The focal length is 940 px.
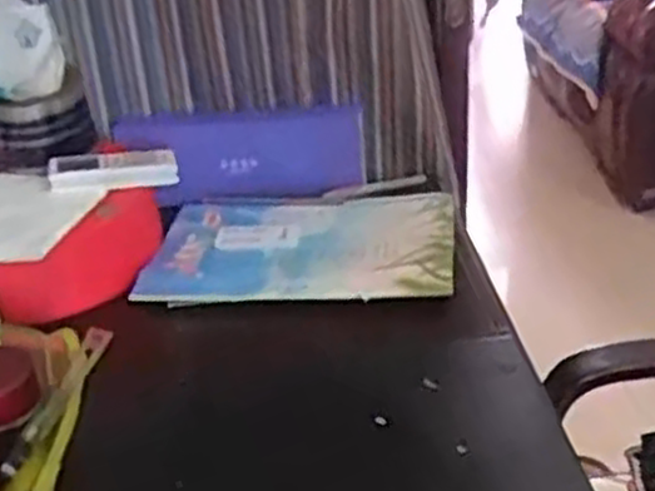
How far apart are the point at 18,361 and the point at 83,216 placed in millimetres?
208

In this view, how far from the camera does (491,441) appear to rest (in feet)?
2.399

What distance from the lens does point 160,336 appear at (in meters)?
0.831

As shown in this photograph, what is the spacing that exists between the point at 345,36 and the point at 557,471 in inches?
21.08

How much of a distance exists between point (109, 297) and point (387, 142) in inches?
15.37

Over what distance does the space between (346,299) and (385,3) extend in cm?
38.6

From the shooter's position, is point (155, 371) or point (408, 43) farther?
point (408, 43)

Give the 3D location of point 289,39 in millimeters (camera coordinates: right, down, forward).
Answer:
(-39, -212, 1010)

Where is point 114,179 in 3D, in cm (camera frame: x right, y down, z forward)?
(-20.4, -6.2, 91.9)

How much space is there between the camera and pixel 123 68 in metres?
1.228

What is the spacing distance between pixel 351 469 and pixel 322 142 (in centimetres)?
44.3

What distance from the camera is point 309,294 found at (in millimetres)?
845

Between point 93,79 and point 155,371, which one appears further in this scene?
point 93,79

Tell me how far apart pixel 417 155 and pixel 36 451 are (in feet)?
2.085

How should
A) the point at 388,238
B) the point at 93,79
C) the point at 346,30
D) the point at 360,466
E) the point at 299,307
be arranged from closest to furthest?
the point at 360,466 < the point at 299,307 < the point at 388,238 < the point at 346,30 < the point at 93,79

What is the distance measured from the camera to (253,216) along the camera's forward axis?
0.986m

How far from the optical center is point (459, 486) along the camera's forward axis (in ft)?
2.350

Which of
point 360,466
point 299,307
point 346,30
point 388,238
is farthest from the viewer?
point 346,30

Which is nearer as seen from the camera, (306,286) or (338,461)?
(338,461)

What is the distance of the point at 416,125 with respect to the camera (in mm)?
1121

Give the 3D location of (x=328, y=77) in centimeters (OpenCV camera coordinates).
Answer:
(0.2, -18.0, 104.2)

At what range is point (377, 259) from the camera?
2.906 feet

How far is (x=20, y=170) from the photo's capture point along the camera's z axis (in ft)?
3.046
